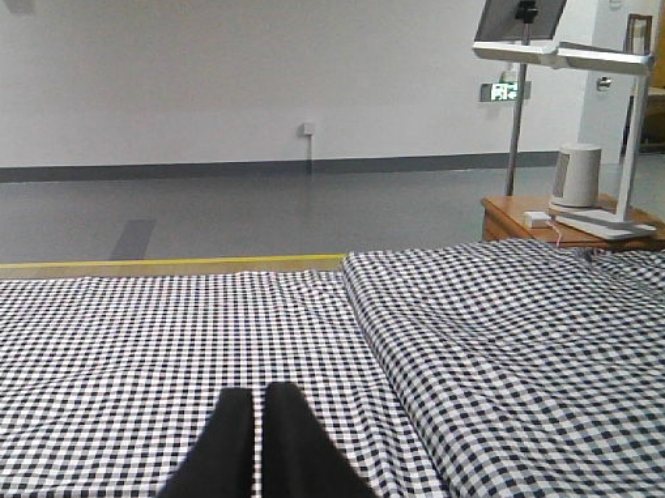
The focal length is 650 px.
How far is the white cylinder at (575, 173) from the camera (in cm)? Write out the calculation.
Physical size ≈ 17.3 cm
Opposite edges: (573, 206), (578, 144)
Apparent size = √((578 - 573)² + (206 - 144)²) = 62 px
Depth = focal length · physical size / apparent size = 650 · 17.3 / 62 = 181.4 cm
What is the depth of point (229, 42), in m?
4.16
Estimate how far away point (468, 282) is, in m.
1.21
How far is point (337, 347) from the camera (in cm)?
113.2
